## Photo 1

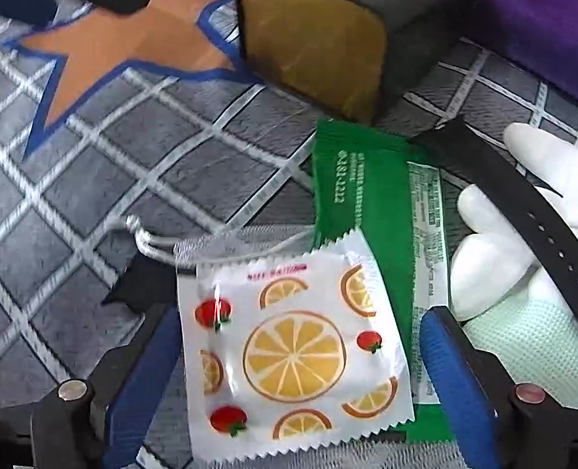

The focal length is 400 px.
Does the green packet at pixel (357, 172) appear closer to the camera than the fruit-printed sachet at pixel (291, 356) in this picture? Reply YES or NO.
NO
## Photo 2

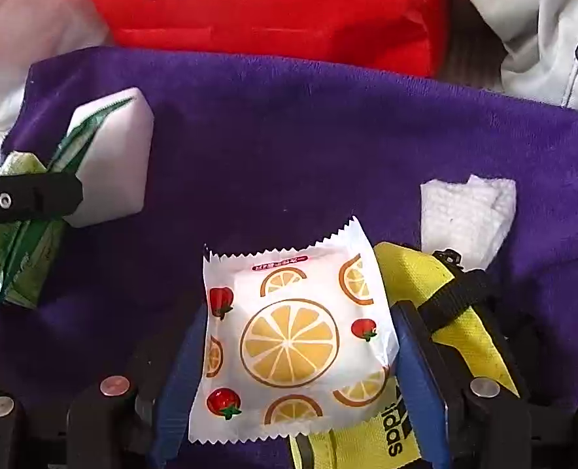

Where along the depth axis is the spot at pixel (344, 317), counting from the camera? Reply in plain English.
The spot at pixel (344, 317) appears at a camera distance of 4.5 inches.
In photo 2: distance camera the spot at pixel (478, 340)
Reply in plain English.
The range from the camera to the spot at pixel (478, 340) is 4.0 inches.
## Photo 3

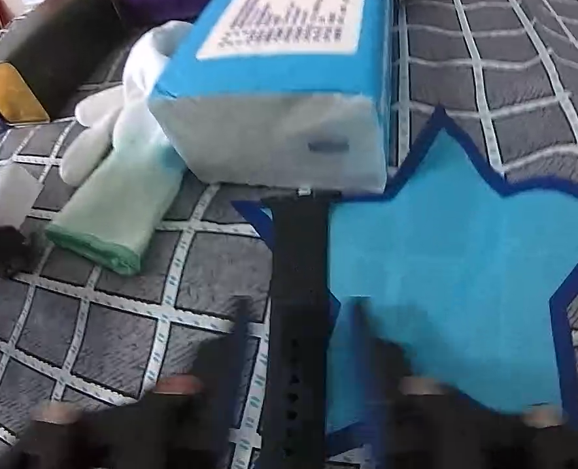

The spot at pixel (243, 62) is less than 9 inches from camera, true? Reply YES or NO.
YES
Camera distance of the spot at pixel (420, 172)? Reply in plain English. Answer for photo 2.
The camera is separated from the spot at pixel (420, 172) by 7.3 inches.
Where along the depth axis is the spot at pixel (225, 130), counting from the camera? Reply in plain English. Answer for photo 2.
The spot at pixel (225, 130) is at a depth of 8.8 inches.
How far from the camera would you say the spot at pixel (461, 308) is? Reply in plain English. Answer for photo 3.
The spot at pixel (461, 308) appears at a camera distance of 5.0 inches.
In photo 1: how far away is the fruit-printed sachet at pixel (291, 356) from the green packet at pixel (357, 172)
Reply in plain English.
Taking depth into account, the green packet at pixel (357, 172) and the fruit-printed sachet at pixel (291, 356) are 3.0 inches apart.
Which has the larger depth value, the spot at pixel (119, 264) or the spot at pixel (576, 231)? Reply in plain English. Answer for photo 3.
Of the spot at pixel (119, 264) and the spot at pixel (576, 231), the camera is farther from the spot at pixel (119, 264).
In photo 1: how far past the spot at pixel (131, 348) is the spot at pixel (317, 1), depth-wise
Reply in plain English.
Measured from the camera, the spot at pixel (317, 1) sits behind the spot at pixel (131, 348) by 1.8 inches.
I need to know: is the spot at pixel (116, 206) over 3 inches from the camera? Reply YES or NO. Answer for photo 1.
YES
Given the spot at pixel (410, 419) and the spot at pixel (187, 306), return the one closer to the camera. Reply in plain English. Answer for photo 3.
The spot at pixel (410, 419) and the spot at pixel (187, 306) differ in depth, and the closer of them is the spot at pixel (410, 419).
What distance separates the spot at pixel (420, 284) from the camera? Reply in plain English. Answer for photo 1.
The depth of the spot at pixel (420, 284) is 5.1 inches.
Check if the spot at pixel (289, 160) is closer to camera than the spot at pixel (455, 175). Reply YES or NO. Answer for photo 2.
NO
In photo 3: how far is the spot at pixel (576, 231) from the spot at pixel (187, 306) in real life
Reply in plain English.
Measured point to point, the spot at pixel (187, 306) and the spot at pixel (576, 231) are 6.1 inches apart.
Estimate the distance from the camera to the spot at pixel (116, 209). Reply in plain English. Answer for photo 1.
Relative to the camera, the spot at pixel (116, 209) sits at a depth of 6.0 inches.
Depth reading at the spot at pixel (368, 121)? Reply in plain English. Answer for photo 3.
The spot at pixel (368, 121) has a depth from the camera of 5.2 inches.
